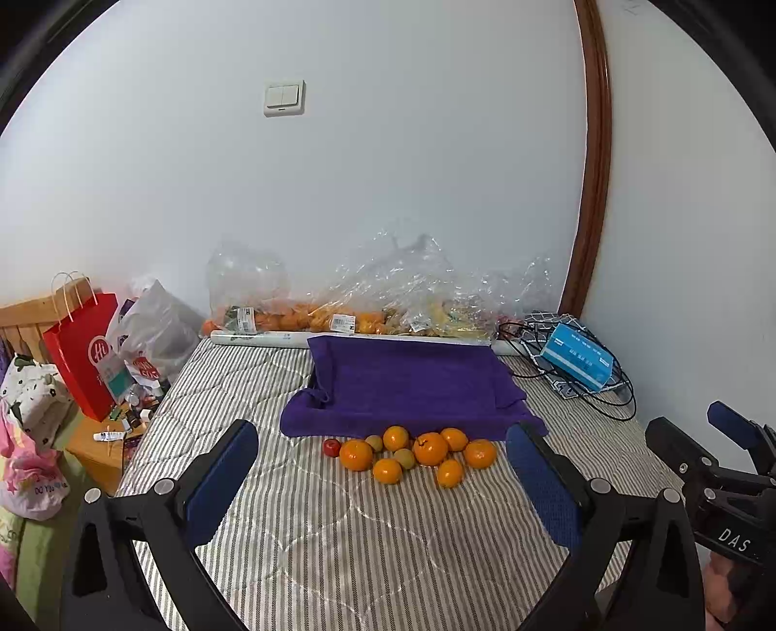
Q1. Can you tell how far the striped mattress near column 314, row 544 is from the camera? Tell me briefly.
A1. 25.3 cm or so.

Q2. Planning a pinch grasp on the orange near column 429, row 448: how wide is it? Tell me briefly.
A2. Roughly 4.5 cm.

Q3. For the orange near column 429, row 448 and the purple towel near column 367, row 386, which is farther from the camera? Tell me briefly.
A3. It would be the purple towel.

